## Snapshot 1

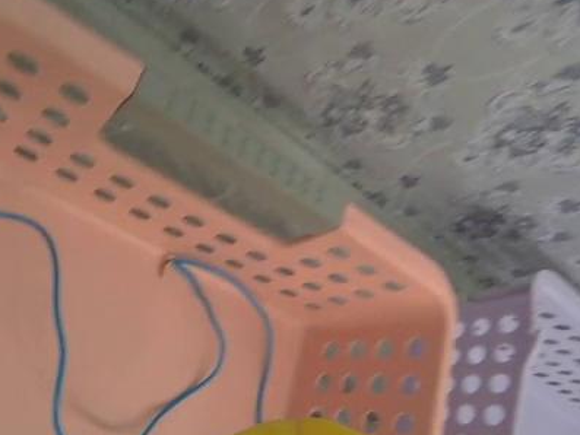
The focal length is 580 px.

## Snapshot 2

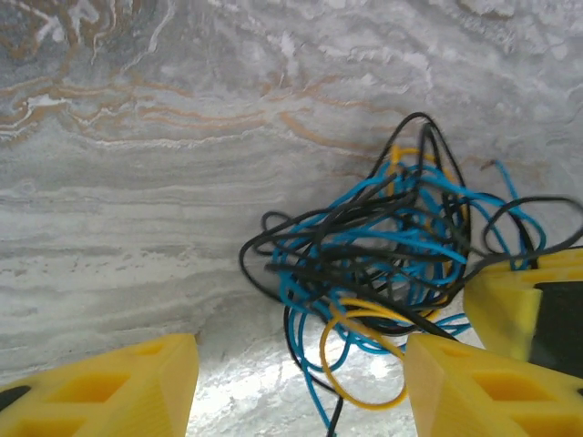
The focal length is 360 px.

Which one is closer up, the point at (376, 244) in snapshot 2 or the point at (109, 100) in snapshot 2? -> the point at (109, 100) in snapshot 2
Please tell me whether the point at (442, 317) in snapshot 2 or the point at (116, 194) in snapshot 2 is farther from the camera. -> the point at (442, 317) in snapshot 2
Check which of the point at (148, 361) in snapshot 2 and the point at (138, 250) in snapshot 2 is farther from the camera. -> the point at (138, 250) in snapshot 2
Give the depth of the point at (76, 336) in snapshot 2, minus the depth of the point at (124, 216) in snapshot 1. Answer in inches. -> -4.0 inches
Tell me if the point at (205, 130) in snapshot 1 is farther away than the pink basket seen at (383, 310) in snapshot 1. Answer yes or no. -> no
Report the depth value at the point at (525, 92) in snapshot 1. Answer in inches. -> about 9.9 inches
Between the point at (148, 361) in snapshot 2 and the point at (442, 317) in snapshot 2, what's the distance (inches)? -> about 5.1 inches
